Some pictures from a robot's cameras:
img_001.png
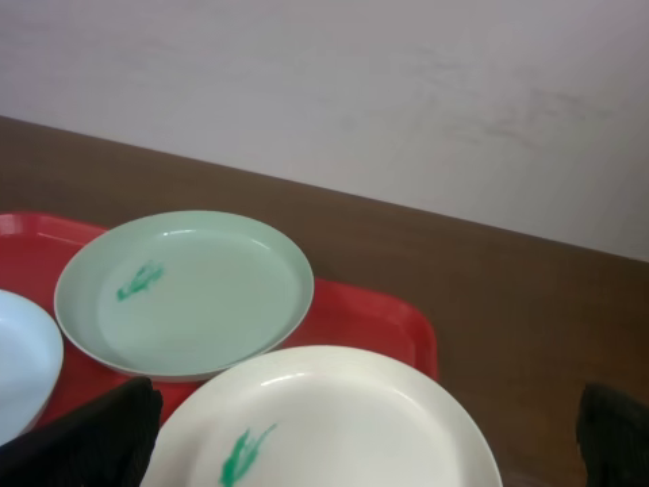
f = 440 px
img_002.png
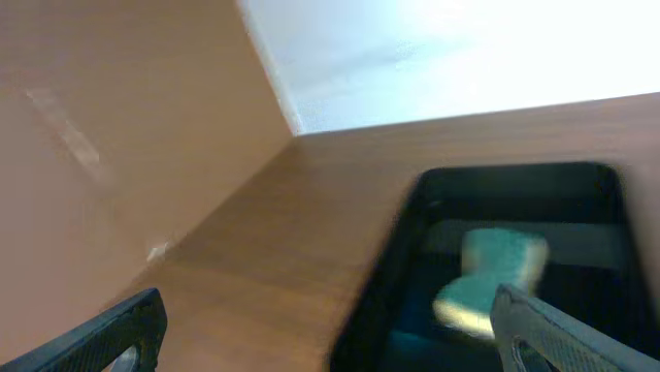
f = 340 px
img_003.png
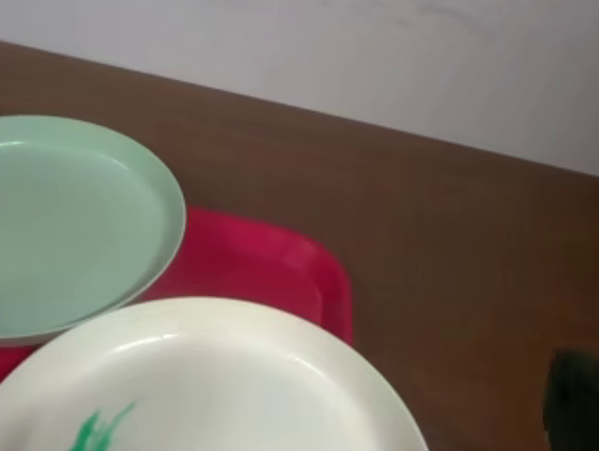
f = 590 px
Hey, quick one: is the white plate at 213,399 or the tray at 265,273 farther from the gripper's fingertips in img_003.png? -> The tray
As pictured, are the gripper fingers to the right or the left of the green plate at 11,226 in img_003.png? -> Right
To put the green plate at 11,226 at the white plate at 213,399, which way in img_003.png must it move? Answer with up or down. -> Down
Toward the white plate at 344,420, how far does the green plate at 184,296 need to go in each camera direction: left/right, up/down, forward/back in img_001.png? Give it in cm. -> 13.5 centimeters right; 6.9 centimeters down; 7.8 centimeters back
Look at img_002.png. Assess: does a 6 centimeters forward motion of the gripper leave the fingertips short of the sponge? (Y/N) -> Y
